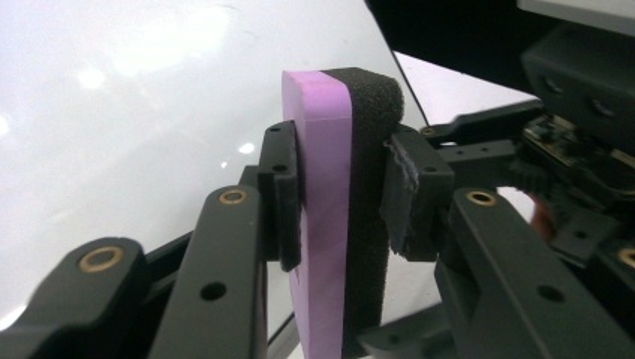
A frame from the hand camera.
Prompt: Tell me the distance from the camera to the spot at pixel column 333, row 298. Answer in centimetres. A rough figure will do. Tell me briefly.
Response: The depth is 11 cm.

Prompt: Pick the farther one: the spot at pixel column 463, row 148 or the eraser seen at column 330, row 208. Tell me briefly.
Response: I think the spot at pixel column 463, row 148.

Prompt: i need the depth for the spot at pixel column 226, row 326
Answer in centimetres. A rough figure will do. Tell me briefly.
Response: That's 5 cm.

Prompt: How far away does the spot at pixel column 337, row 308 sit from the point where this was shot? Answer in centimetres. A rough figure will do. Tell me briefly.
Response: About 12 cm from the camera.

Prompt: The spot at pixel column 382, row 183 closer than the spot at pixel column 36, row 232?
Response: Yes

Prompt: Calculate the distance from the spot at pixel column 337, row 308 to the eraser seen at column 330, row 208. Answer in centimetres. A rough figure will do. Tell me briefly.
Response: About 4 cm, straight-line.

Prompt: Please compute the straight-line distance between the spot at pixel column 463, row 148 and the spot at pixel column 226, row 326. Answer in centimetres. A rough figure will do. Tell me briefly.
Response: I get 13 cm.

